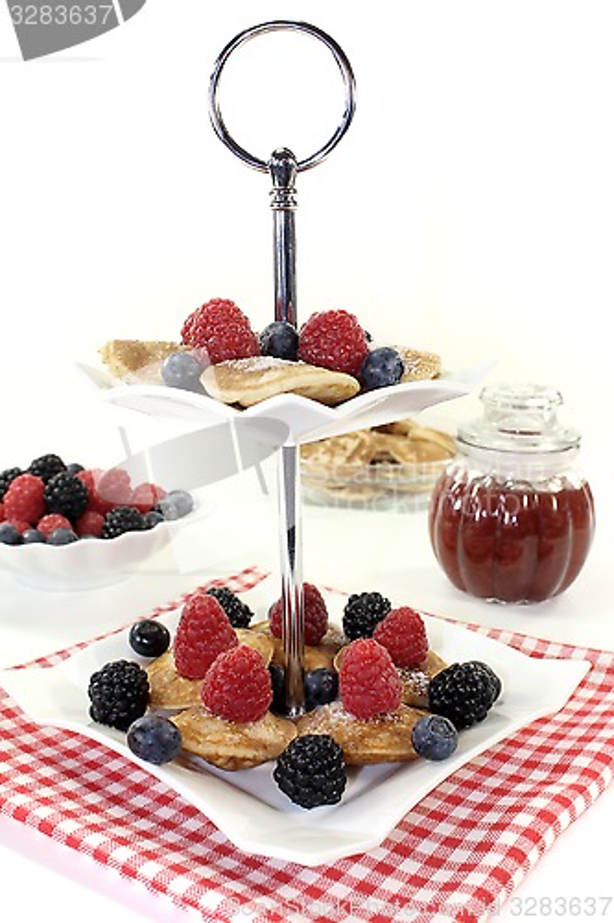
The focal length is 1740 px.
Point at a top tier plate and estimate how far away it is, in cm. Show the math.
Pixel: (288, 405)
Opposite edges: (107, 401), (484, 375)
Span in pixels = √((484 − 107)² + (401 − 375)²) = 378 px
Real span ≈ 10.8 cm
Depth = focal length × real span / span in pixels = 1740 × 10.8 / 378 = 49.7 cm
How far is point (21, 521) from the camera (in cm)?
71.9
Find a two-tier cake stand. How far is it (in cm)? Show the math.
Pixel: (286, 408)
Opposite edges: (281, 21), (297, 713)
Span in pixels = √((297 − 281)² + (713 − 21)²) = 692 px
Real span ≈ 20.3 cm
Depth = focal length × real span / span in pixels = 1740 × 20.3 / 692 = 51.0 cm
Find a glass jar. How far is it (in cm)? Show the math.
Pixel: (513, 501)
Opposite edges: (506, 600), (522, 384)
Span in pixels = √((522 − 506)² + (600 − 384)²) = 217 px
Real span ≈ 8.6 cm
Depth = focal length × real span / span in pixels = 1740 × 8.6 / 217 = 69.0 cm
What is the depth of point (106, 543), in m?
0.696
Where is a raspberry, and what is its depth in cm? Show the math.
Pixel: (201, 635)
Opposite edges: (188, 678), (212, 597)
Span in pixels = √((212 − 188)² + (678 − 597)²) = 84 px
Real span ≈ 2.7 cm
Depth = focal length × real span / span in pixels = 1740 × 2.7 / 84 = 55.9 cm
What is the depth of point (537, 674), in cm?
57.8
